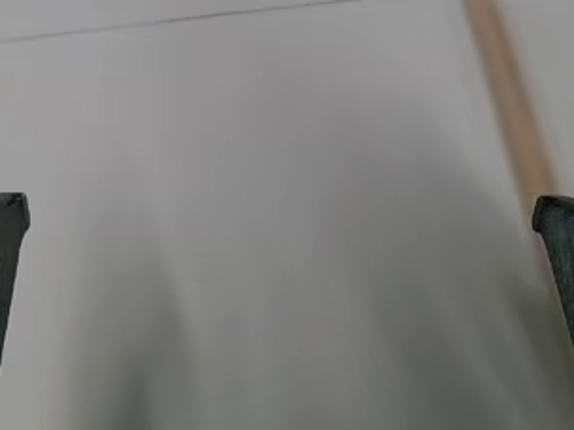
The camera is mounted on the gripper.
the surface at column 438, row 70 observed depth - 0.21 m
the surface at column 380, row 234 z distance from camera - 0.17 m
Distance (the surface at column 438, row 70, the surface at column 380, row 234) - 0.06 m
